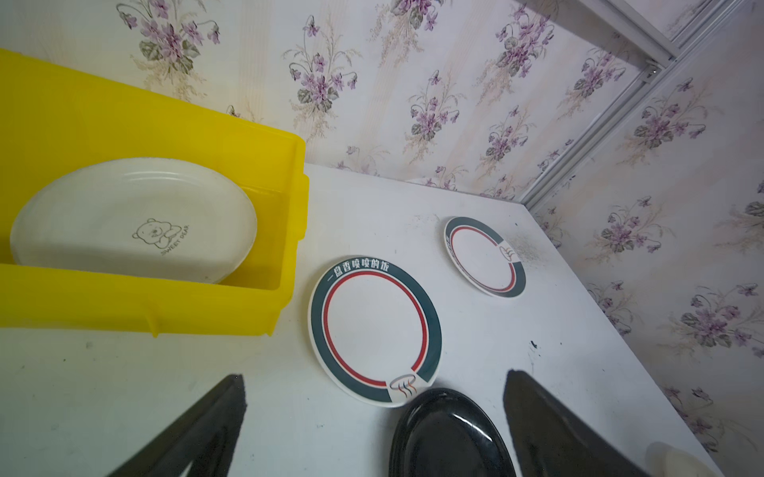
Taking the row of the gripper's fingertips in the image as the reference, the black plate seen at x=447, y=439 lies below it.
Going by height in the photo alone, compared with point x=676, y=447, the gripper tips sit higher.
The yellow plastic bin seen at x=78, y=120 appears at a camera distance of 312 mm.
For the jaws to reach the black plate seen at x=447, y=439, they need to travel 78 mm to the right, 227 mm down and 104 mm forward.
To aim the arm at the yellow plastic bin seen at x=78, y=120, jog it 344 mm to the left and 61 mm up.
